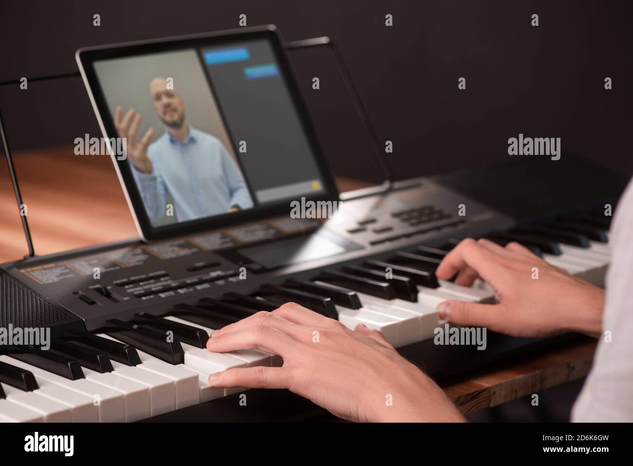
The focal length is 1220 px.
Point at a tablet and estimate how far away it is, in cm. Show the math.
Location: (205, 130)
Edges: (80, 69), (336, 191)
Apparent span = √((336 − 80)² + (191 − 69)²) = 284 px
Physical span ≈ 26.2 cm
Distance from the camera = focal length × physical span / apparent span = 1220 × 26.2 / 284 = 112.5 cm
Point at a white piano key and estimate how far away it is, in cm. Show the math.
Location: (383, 318)
Edges: (314, 282), (419, 331)
Apparent span = √((419 − 314)² + (331 − 282)²) = 116 px
Physical span ≈ 9.2 cm
Distance from the camera = focal length × physical span / apparent span = 1220 × 9.2 / 116 = 96.8 cm
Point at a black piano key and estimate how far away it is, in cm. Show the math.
Location: (300, 299)
Edges: (259, 287), (337, 311)
Apparent span = √((337 − 259)² + (311 − 287)²) = 82 px
Physical span ≈ 6.6 cm
Distance from the camera = focal length × physical span / apparent span = 1220 × 6.6 / 82 = 98.2 cm
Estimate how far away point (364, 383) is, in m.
0.839
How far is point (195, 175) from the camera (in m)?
1.108
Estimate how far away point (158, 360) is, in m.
0.889
